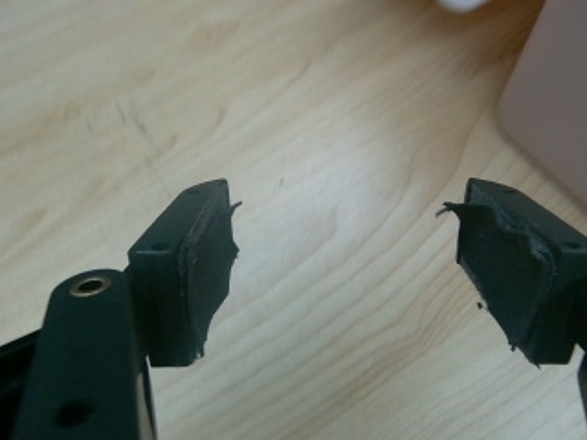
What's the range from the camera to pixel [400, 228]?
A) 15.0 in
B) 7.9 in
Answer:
B
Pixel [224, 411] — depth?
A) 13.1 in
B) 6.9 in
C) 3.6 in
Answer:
B
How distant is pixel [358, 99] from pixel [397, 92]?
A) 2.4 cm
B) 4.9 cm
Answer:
A
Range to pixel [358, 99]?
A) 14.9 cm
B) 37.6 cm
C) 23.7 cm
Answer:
C
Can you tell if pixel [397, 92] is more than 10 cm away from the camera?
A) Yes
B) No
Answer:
A
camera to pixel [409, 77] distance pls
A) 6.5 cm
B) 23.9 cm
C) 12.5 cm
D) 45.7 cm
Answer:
B
